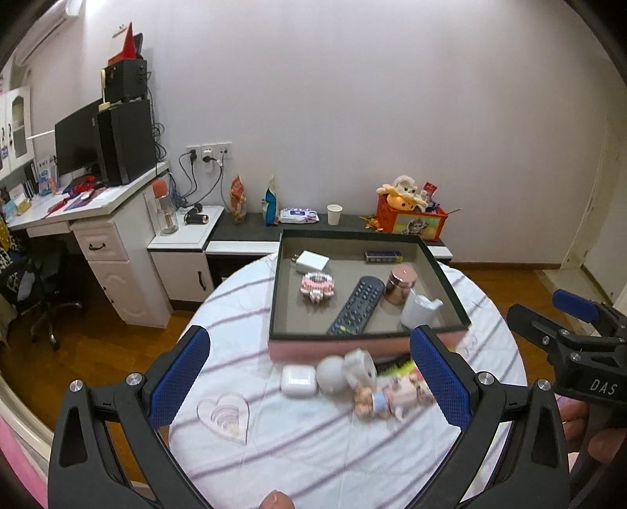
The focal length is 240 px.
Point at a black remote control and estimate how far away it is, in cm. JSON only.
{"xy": [356, 306], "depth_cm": 35.8}
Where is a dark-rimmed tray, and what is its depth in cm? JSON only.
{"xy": [423, 275], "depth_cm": 43.2}
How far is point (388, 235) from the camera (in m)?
0.461
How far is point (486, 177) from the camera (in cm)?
117.3
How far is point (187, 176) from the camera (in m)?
1.136
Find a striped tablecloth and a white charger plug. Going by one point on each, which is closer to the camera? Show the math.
Striped tablecloth: pixel (314, 450), depth ≈ 20.2 cm
White charger plug: pixel (311, 260), depth ≈ 42.9 cm
Compare the depths: 20.2 < 42.9
Closer to the camera: striped tablecloth
